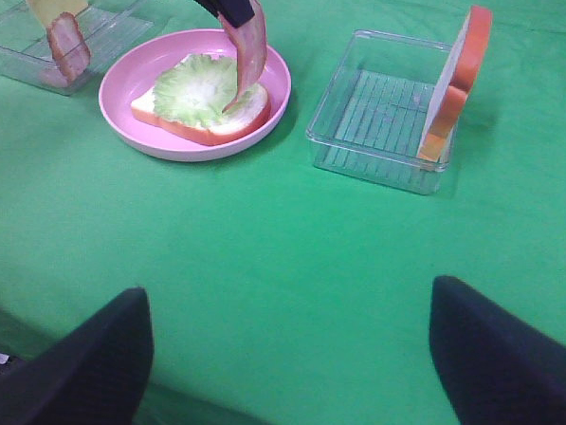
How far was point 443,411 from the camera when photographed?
335 mm

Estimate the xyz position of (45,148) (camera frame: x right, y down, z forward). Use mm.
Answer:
(-244, -66, 490)

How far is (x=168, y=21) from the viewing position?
63.7cm

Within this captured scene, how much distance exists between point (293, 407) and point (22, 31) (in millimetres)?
572

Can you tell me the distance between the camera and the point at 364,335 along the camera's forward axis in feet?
1.21

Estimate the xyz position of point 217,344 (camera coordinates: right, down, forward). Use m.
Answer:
(-0.050, 0.100, 0.366)

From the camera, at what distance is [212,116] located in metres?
0.47

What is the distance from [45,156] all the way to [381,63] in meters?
0.39

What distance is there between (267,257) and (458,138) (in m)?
0.25

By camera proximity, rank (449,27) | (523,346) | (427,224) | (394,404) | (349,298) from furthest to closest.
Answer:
(449,27) → (427,224) → (349,298) → (394,404) → (523,346)

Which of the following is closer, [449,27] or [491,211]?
[491,211]

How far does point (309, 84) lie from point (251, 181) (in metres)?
0.16

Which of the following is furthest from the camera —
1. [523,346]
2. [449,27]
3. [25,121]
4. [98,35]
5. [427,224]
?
[449,27]

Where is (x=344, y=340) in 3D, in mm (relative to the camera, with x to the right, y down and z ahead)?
(47, 97, 366)

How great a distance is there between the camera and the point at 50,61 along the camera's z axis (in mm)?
516

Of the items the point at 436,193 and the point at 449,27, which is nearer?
the point at 436,193

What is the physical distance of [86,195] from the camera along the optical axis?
1.485 feet

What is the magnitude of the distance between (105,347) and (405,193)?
39.3 centimetres

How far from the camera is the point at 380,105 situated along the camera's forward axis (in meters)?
0.53

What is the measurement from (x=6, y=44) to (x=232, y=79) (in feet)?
1.03

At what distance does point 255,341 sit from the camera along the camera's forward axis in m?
0.37

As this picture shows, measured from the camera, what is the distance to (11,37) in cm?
59.9

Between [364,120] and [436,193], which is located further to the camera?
[364,120]
